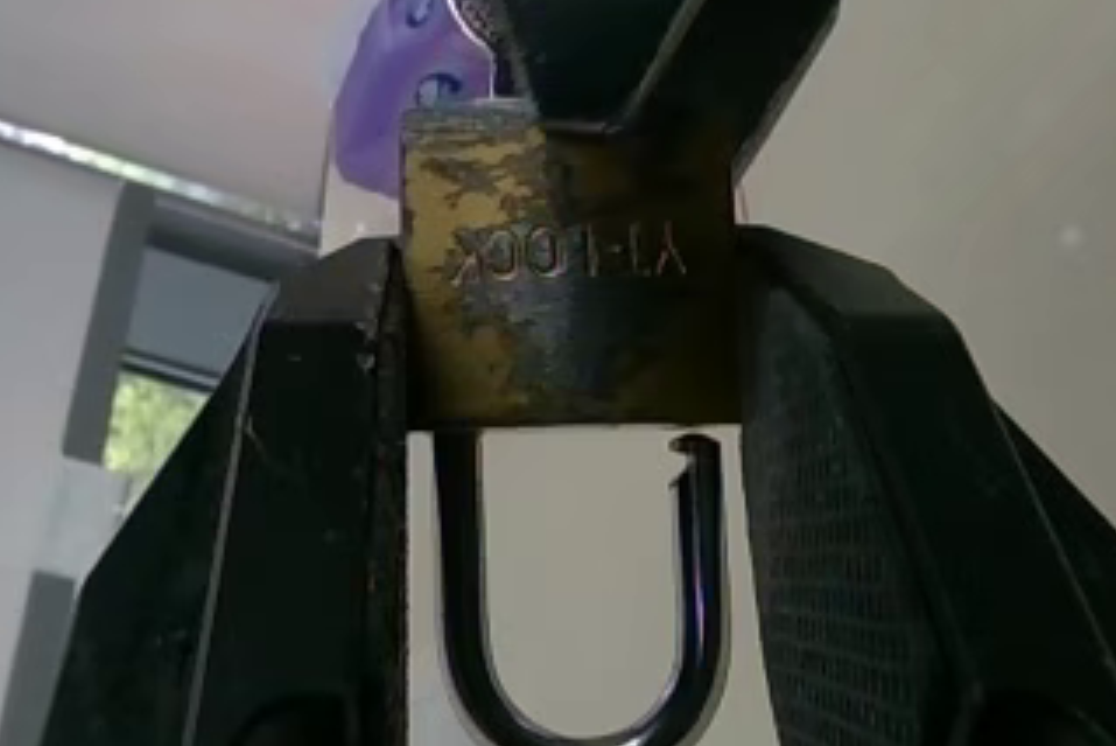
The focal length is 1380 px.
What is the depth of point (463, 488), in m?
0.103
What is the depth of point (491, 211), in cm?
9.7
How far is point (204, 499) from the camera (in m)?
0.070
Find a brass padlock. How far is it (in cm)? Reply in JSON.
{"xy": [568, 260], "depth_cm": 9.5}
